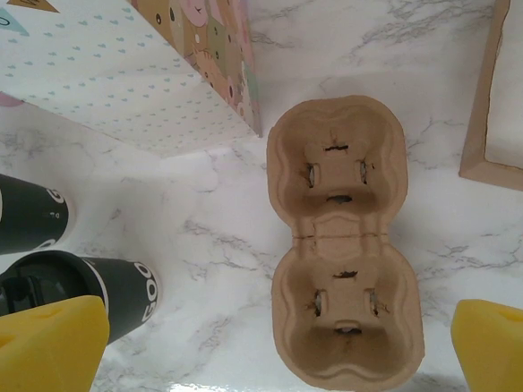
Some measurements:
Query: Starting above the takeout coffee @ (112,292), does the gripper need to move right in the image to reach the cardboard cup carrier @ (343,249)?
A) yes
B) no
Result: A) yes
Query: Does a push to the left in the image carry the takeout coffee @ (112,292) away from or toward the cardboard cup carrier @ (343,249)?
A) away from
B) toward
Result: A) away from
